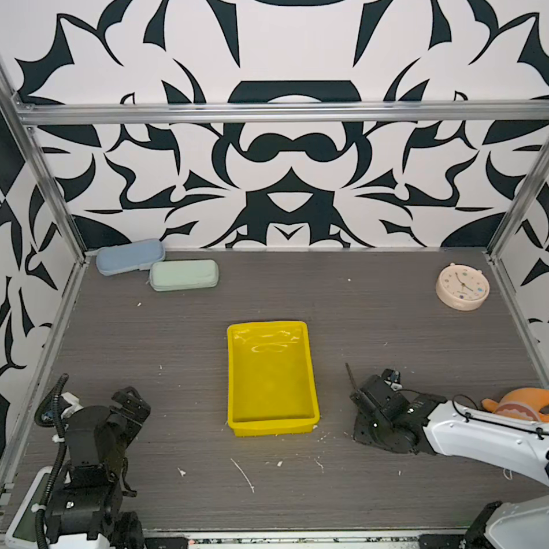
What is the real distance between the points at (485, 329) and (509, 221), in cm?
31.2
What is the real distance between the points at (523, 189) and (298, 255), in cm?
60.0
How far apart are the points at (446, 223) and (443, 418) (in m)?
0.750
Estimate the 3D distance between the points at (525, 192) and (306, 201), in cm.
55.1
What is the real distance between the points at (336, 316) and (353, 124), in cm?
45.6
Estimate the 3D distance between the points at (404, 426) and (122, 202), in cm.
89.1
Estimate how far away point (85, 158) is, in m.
1.052
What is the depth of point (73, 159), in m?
1.053
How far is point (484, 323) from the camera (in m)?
1.102
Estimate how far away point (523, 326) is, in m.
1.136
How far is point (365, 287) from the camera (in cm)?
115.1
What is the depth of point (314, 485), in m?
0.840
